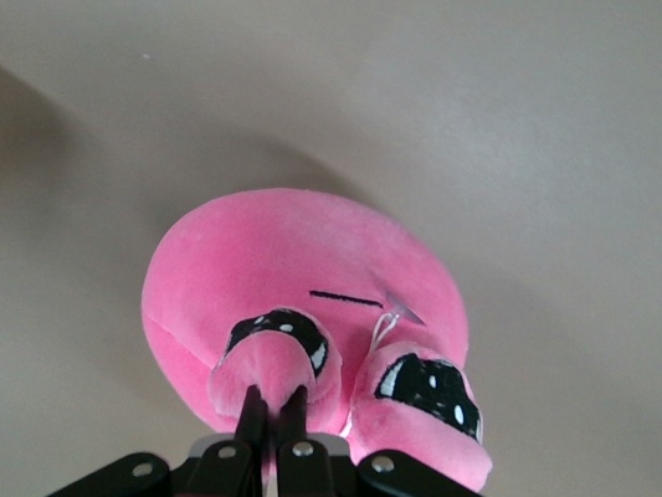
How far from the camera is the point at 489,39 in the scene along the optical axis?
15.71 inches

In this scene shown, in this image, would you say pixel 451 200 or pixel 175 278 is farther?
pixel 451 200

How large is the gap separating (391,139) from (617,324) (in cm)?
26.5

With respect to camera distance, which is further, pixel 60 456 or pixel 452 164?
pixel 60 456

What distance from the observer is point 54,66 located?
1.478 ft

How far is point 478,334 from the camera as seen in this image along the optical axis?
46.7cm

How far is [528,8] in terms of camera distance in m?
0.390

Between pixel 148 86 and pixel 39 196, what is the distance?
17.3 centimetres

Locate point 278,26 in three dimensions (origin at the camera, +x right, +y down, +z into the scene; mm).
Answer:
(-46, -196, 416)

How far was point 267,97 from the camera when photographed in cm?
43.3

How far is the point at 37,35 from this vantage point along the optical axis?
0.445 m

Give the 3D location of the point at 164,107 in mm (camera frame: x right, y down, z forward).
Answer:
(-159, -135, 448)

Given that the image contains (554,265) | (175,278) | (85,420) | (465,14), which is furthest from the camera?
(85,420)

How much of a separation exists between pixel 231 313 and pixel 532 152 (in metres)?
0.321

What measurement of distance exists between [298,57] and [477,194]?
0.200 metres

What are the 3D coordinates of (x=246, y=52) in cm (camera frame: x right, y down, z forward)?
(-7.6, -17.7, 42.6)

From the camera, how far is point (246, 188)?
0.458 metres

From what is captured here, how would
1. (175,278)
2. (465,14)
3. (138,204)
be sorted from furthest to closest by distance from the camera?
1. (138,204)
2. (465,14)
3. (175,278)

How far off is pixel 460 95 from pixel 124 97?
0.312 meters

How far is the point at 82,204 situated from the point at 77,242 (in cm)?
4.3

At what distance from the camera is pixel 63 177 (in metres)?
0.479

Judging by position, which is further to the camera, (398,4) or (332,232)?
(398,4)

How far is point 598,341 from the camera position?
453 millimetres
